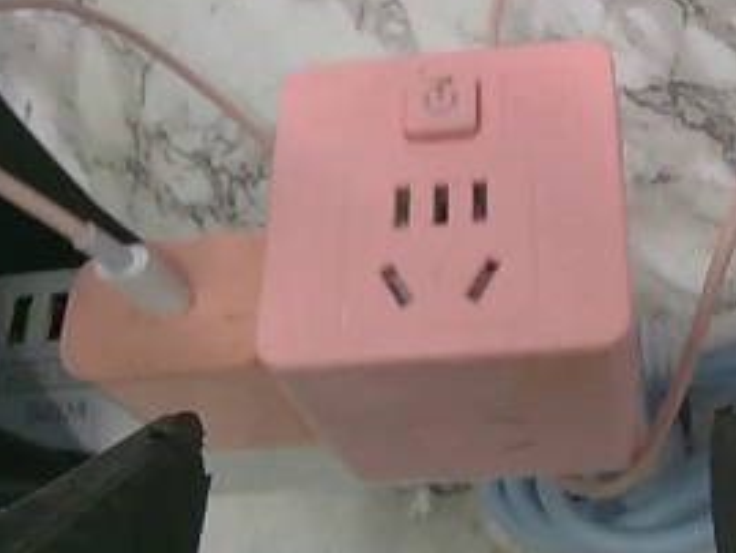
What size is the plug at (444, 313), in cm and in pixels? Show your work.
True size: about 7.5 cm
Opposite edges: (423, 57), (459, 477)
Size in pixels = sqrt((459 - 423)^2 + (477 - 57)^2) = 422 px
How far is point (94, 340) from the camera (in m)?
0.192
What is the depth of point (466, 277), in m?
0.165
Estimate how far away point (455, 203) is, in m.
0.172
